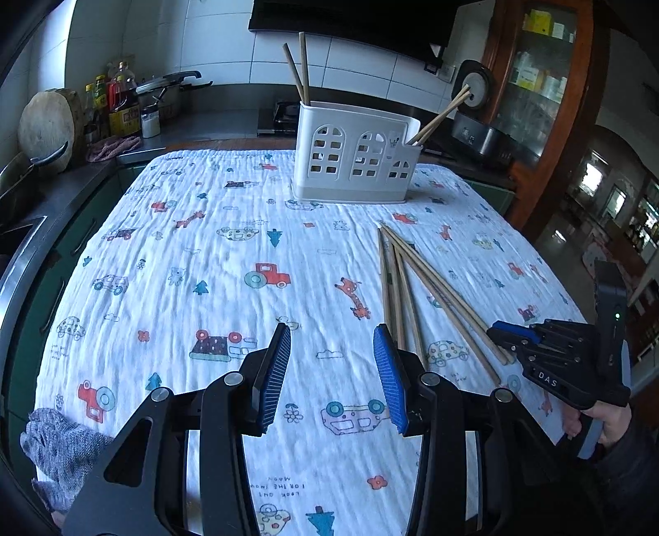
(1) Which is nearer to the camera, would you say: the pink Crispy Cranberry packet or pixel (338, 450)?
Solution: Not in this picture.
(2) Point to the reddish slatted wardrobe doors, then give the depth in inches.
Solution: Not visible.
